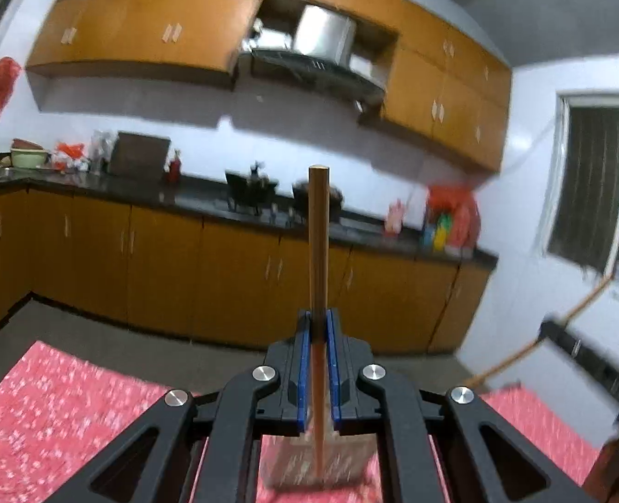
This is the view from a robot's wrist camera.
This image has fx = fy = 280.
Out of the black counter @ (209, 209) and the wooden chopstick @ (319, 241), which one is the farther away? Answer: Probably the black counter.
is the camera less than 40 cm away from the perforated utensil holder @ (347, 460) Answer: Yes.
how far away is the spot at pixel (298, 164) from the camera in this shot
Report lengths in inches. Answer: Depth: 73.0 in.
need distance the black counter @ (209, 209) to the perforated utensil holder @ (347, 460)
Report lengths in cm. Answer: About 123.7 cm, straight-line.
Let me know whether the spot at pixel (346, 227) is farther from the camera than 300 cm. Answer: No.
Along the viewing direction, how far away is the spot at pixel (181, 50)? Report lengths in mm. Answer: Close to 1155 mm.
